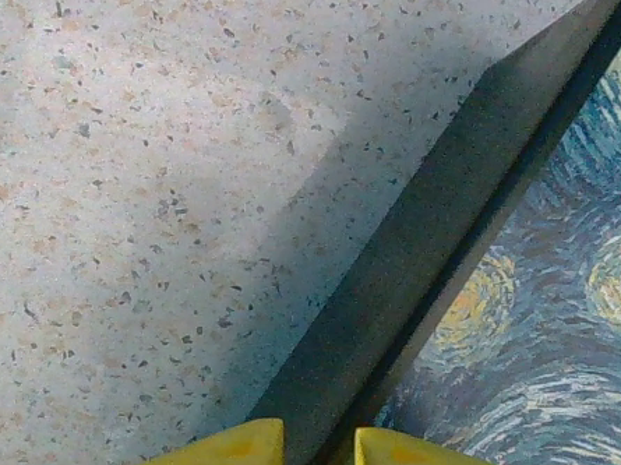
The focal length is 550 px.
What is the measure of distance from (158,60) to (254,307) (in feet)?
0.258

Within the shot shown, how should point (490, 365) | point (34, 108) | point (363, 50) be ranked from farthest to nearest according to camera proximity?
point (363, 50) → point (34, 108) → point (490, 365)

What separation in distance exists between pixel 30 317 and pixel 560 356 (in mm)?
138

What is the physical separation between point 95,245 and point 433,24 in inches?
4.98

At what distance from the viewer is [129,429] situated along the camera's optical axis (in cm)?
16.2

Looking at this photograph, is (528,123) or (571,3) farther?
(571,3)

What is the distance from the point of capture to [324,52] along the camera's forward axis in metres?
0.171

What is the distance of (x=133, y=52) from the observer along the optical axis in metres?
0.158

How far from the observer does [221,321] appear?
167 millimetres

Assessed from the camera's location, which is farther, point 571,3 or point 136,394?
point 571,3

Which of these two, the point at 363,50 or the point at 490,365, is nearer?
the point at 490,365

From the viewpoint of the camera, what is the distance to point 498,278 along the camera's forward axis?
0.301ft

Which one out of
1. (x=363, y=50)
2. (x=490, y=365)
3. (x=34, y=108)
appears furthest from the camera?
(x=363, y=50)

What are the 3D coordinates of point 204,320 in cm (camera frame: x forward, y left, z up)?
(16.6, 3.2, -2.7)

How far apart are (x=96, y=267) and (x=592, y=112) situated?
132 millimetres

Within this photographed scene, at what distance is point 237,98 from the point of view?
0.542 feet

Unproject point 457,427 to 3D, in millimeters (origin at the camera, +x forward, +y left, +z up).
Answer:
(92, -25, -34)

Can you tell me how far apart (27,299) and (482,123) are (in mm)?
133

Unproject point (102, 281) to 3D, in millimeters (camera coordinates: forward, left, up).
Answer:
(158, 61, -14)

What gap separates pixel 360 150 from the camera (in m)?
0.175

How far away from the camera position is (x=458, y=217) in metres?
0.104

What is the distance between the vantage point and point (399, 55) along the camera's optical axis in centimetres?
17.6

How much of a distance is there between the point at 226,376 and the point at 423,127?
0.102 meters
